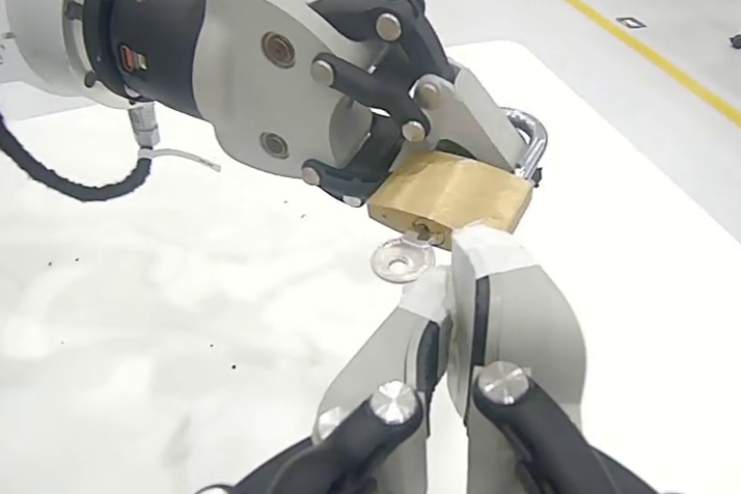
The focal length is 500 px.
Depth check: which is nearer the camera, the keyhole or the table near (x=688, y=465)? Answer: Looks like the keyhole.
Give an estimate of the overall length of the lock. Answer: 4.8 centimeters.
